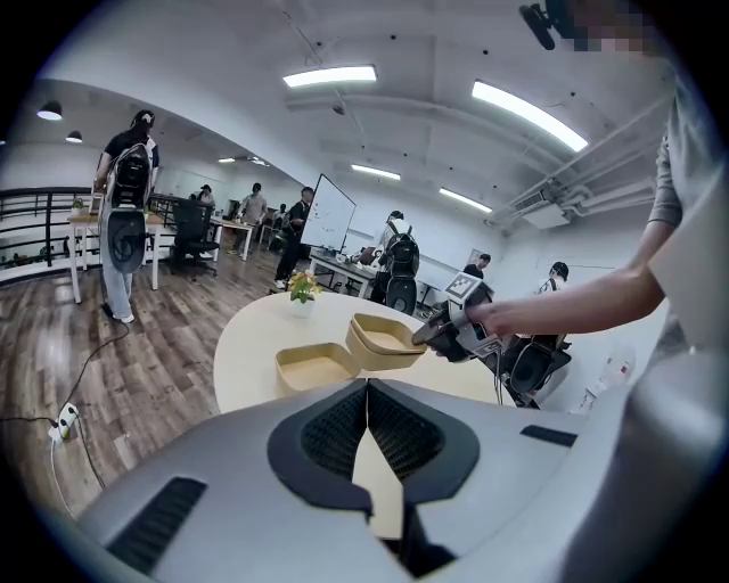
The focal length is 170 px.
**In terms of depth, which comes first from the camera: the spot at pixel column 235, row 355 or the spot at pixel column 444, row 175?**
spot at pixel column 235, row 355

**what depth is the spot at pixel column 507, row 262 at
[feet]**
12.3

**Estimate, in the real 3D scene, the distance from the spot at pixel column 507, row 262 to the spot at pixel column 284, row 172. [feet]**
20.0

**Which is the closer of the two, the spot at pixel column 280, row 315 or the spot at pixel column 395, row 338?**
spot at pixel column 395, row 338

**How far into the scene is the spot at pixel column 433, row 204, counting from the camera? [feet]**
14.3

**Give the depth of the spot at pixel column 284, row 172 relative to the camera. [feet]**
11.3

